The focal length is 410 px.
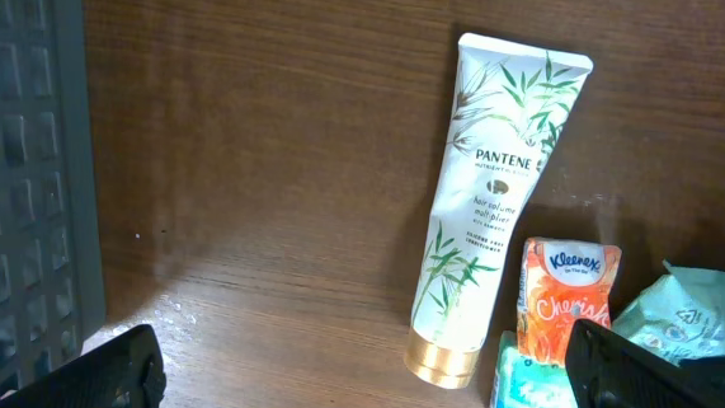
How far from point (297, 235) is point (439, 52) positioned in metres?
0.157

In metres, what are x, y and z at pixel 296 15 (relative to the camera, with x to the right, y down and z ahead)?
(-0.042, -0.119, 0.260)

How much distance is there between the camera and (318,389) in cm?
33.0

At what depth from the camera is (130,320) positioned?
13.31 inches

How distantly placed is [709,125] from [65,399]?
1.059ft

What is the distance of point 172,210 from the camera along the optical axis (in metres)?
0.307

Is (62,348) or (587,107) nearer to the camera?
(587,107)

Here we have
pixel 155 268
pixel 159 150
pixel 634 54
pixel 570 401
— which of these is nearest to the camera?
pixel 634 54

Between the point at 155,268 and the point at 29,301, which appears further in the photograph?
the point at 155,268

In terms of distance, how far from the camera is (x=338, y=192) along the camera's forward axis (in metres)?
0.286

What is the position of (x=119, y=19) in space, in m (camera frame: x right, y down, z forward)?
(-0.163, -0.124, 0.275)

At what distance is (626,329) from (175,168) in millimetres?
322

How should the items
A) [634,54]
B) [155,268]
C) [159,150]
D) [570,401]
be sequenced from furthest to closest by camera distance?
[155,268]
[159,150]
[570,401]
[634,54]

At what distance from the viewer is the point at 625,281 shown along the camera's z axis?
275 millimetres

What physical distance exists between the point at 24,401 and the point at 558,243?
0.254m

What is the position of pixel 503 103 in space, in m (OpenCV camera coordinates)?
(0.080, -0.057, 0.233)

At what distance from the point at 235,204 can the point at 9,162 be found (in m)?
0.127

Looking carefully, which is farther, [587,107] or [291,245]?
[291,245]

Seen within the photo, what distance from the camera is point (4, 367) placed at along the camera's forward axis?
236 millimetres

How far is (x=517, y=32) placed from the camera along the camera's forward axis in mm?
245

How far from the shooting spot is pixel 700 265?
0.266 metres

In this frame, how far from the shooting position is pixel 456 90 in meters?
0.248

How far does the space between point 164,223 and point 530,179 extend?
0.258m
